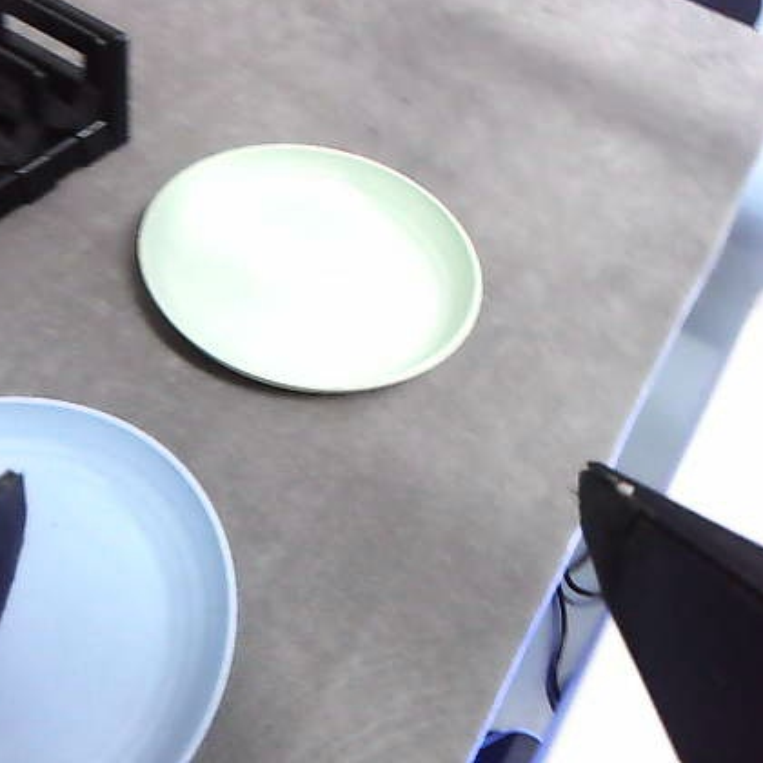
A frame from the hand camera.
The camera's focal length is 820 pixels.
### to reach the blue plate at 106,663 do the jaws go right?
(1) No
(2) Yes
1

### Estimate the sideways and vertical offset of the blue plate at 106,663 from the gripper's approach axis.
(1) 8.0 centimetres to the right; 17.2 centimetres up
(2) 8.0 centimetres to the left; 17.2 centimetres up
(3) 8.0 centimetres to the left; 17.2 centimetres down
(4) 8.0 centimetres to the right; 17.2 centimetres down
3

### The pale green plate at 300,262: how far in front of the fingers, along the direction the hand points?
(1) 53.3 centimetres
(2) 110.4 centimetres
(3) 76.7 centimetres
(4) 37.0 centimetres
4

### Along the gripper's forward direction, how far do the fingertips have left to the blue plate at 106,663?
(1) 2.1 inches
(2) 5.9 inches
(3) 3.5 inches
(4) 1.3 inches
2

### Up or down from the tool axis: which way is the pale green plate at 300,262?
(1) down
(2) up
1

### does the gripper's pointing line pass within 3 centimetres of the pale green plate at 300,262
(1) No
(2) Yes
1

